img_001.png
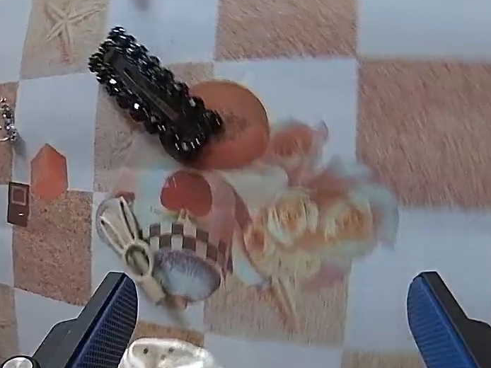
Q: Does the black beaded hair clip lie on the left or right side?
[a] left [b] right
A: a
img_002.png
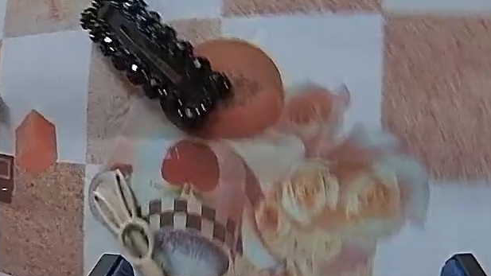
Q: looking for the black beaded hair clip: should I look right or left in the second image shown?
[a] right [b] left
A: b
